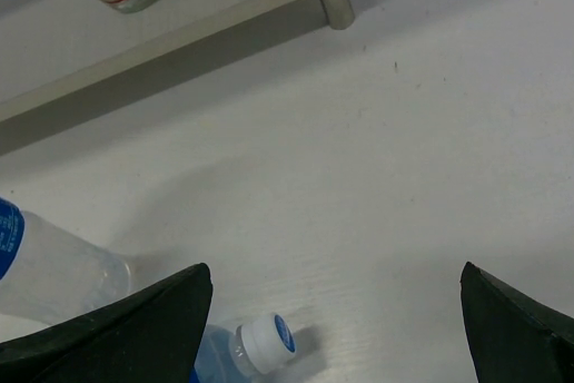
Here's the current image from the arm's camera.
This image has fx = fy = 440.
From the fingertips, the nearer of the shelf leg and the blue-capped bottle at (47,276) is the blue-capped bottle.
